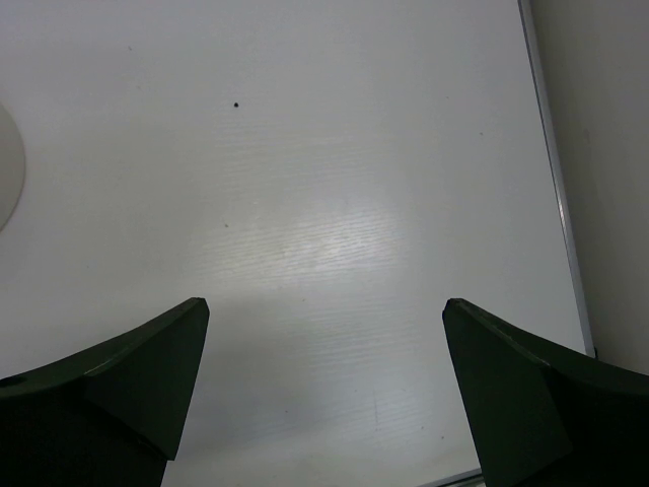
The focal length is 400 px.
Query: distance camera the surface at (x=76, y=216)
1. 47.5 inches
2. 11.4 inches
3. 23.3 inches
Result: 2.
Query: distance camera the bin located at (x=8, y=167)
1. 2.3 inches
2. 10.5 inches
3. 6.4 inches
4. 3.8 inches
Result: 2.
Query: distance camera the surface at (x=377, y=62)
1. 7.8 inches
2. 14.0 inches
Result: 2.
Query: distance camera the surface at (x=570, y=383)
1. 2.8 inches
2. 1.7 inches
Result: 1.
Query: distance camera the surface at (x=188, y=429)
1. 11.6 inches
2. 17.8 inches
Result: 1.
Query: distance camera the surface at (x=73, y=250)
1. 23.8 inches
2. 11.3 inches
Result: 2.
